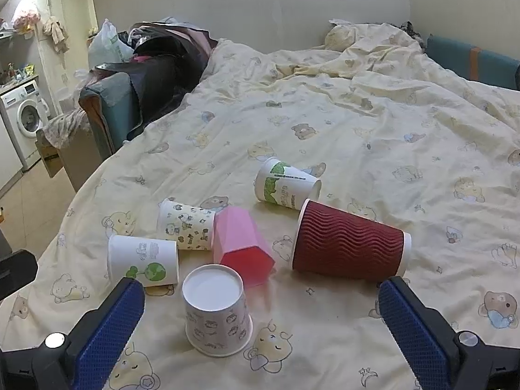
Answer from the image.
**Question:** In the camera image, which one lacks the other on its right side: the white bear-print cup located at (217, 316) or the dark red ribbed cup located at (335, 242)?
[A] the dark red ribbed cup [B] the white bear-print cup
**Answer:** A

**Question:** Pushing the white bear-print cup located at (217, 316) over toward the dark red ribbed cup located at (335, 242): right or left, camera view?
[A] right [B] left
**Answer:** A

